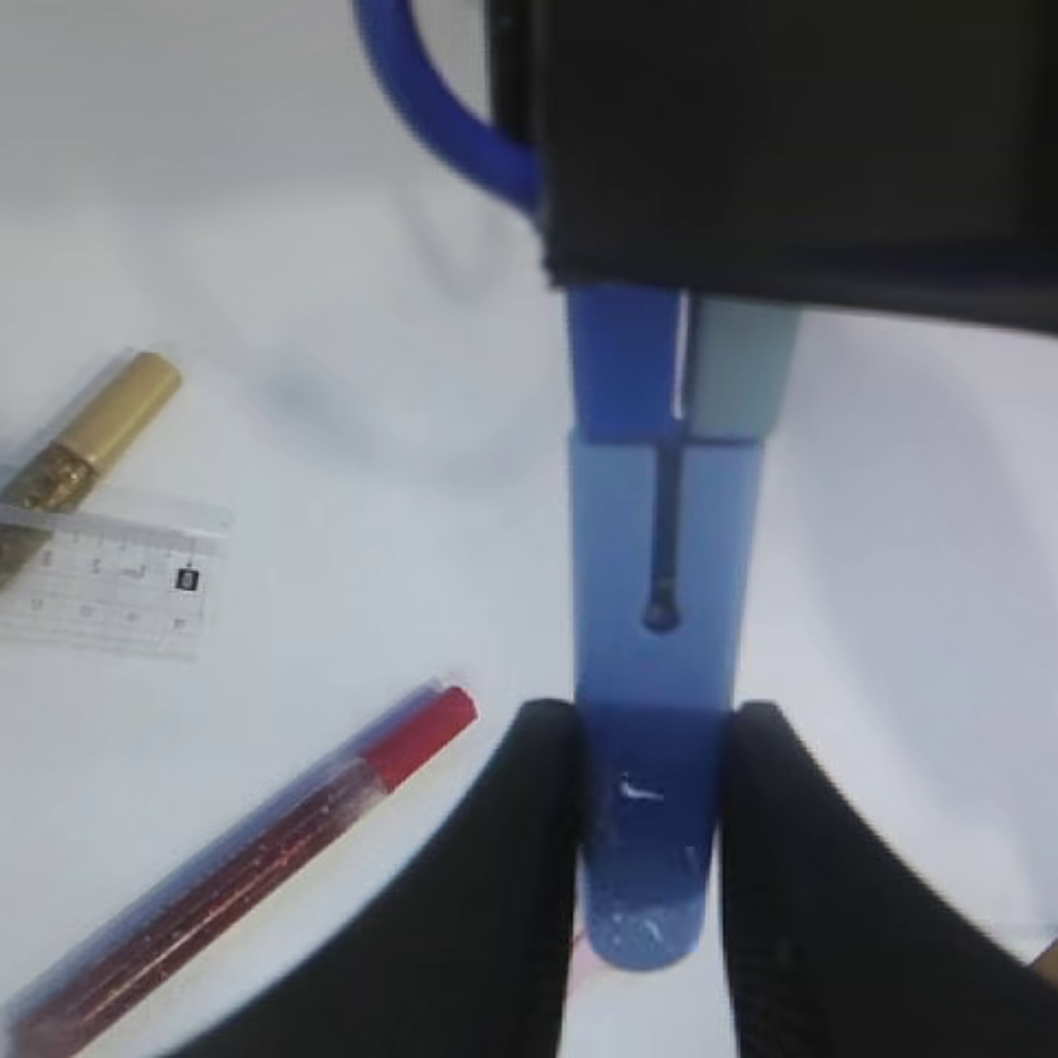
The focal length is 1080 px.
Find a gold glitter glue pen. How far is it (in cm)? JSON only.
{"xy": [62, 474], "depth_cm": 25.3}
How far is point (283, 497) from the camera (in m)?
0.292
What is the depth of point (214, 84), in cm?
29.8
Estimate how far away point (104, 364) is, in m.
0.271
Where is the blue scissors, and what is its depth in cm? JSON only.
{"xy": [679, 373], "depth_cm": 8.8}
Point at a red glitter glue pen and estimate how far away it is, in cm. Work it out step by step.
Pixel: (146, 946)
Edges: (210, 846), (255, 903)
Apparent size = √((255 − 210)² + (903 − 846)²) = 73 px
Real size ≈ 1.8 cm
Depth = focal length × real size / apparent size = 1080 × 1.8 / 73 = 26.6 cm
